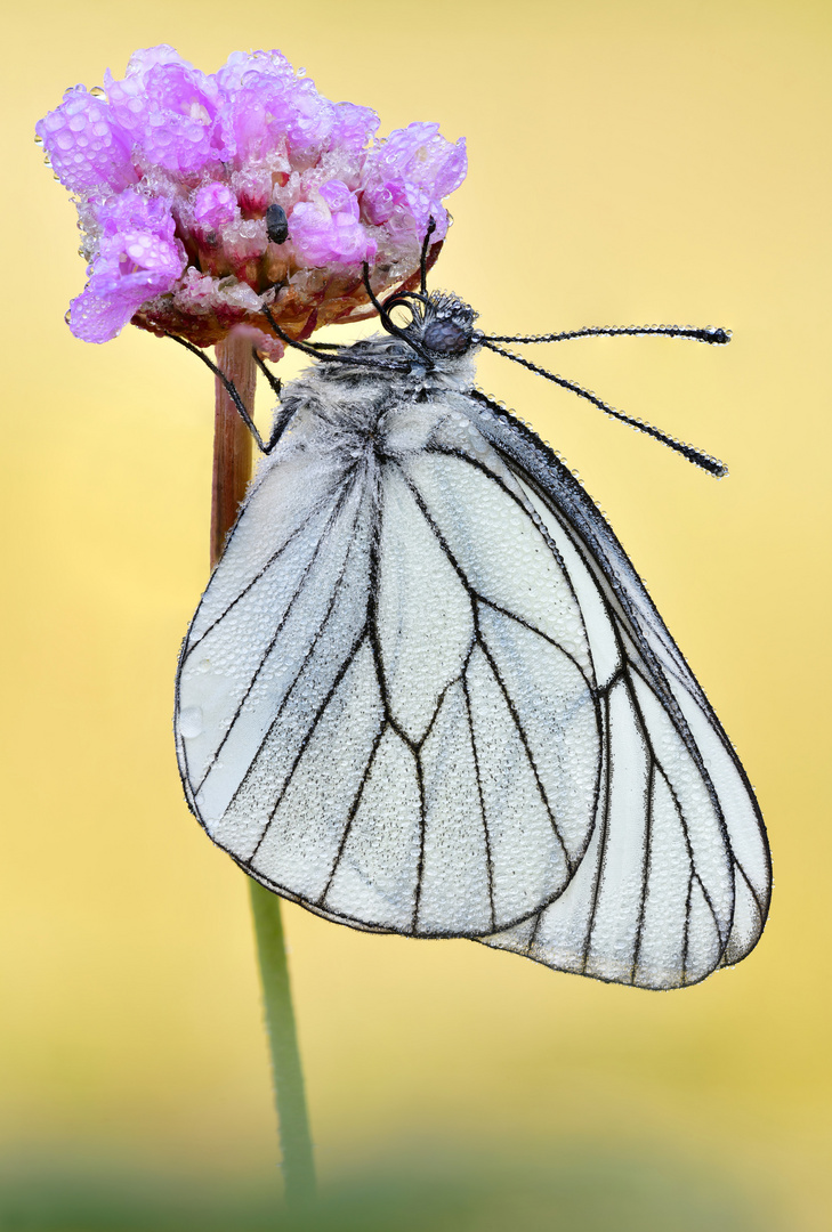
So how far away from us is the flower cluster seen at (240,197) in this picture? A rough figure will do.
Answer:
7 cm
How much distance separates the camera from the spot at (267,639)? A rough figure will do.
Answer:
8 cm
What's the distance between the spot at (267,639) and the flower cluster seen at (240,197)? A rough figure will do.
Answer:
2 cm
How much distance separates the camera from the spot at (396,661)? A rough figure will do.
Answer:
8 cm
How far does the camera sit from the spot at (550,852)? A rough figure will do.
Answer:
8 cm
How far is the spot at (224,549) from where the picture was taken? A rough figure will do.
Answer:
7 cm
